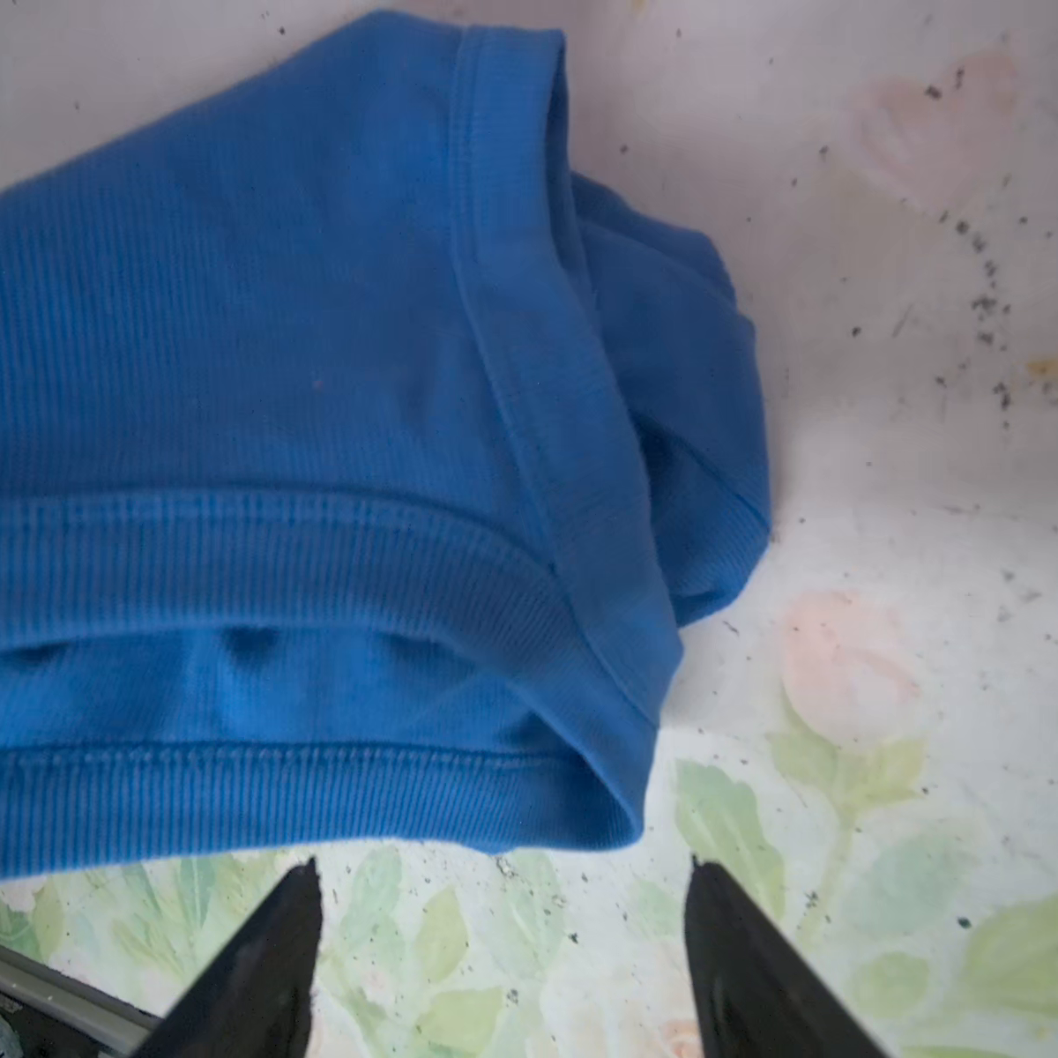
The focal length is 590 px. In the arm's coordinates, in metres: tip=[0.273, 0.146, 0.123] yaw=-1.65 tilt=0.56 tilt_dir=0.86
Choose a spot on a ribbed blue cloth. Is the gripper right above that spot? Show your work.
Ribbed blue cloth: pixel (223, 497)
Spot straight below the gripper: (593, 762)
Gap right in the image ~ -0.051 m
Gap up in the image ~ 0.058 m
Image right, in the arm's axes = (cos(yaw), sin(yaw)) = (cos(-1.65), sin(-1.65)) = (-0.079, -0.997)
Image up, in the arm's axes = (-sin(yaw), cos(yaw)) = (0.997, -0.079)
Move = gap right * image right + gap up * image up = -0.051 * (-0.079, -0.997) + 0.058 * (0.997, -0.079) = (0.062, 0.046) m
New position = tip + move = (0.273, 0.146) + (0.062, 0.046) = (0.335, 0.192) m
Distance to move = sqrt(0.062**2 + 0.046**2) = 0.077 m
Lined up (within 0.02 m)? 0.077 >= 0.02, so no
